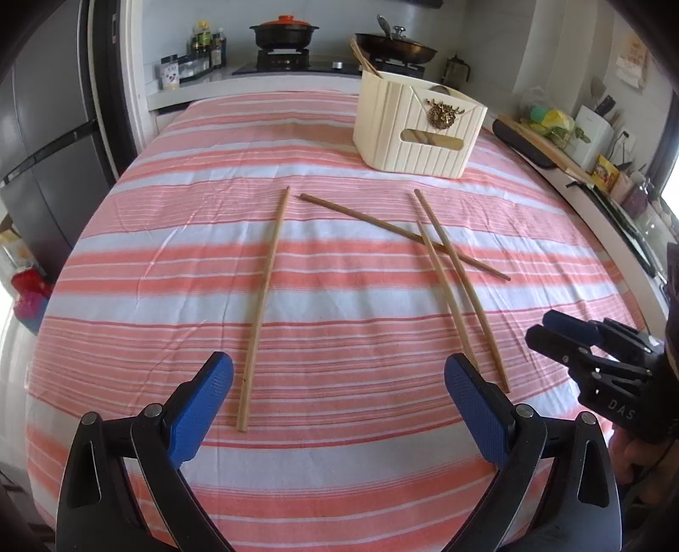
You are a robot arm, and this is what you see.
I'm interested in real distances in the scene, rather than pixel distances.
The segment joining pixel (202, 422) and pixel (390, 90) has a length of 0.339m.
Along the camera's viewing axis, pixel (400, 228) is 0.256m out.
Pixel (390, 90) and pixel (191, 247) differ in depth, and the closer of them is pixel (191, 247).
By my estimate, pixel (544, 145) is 0.465m from the camera.
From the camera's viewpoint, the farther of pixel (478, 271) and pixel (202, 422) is pixel (478, 271).
